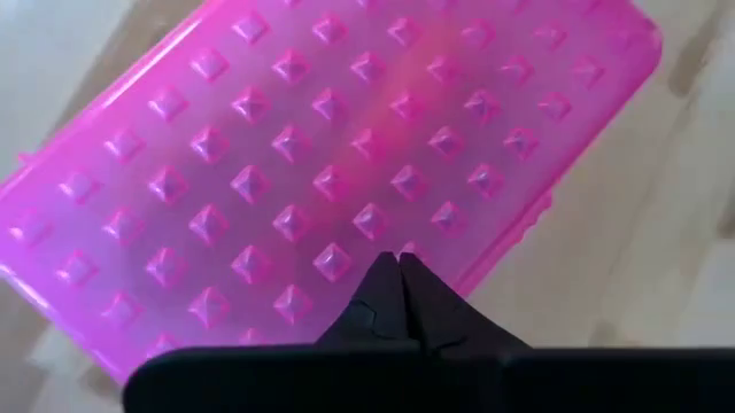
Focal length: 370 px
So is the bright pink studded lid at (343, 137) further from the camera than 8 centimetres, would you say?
yep
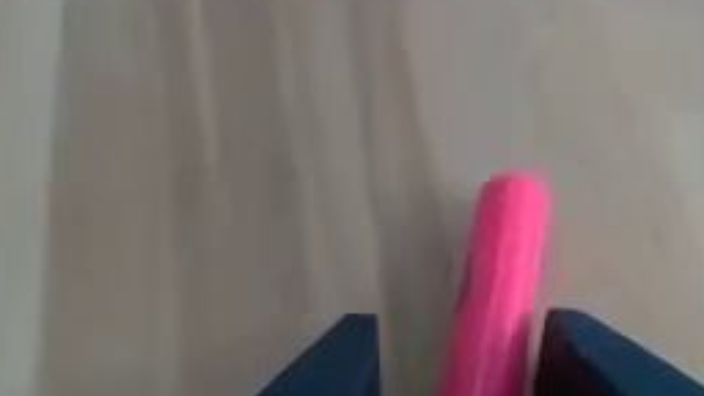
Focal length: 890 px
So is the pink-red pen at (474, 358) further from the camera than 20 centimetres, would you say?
nope
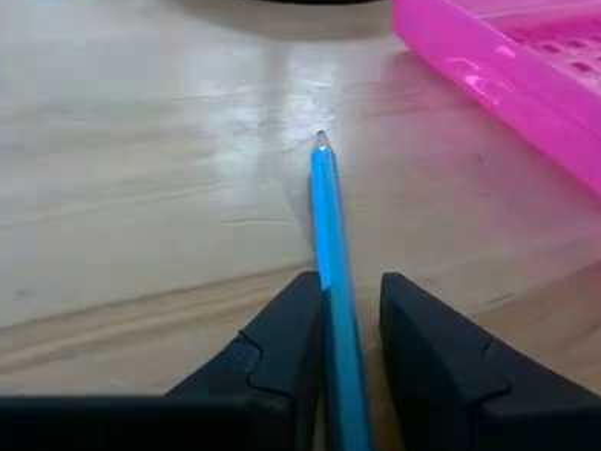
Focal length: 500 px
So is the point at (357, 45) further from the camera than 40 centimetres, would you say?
nope
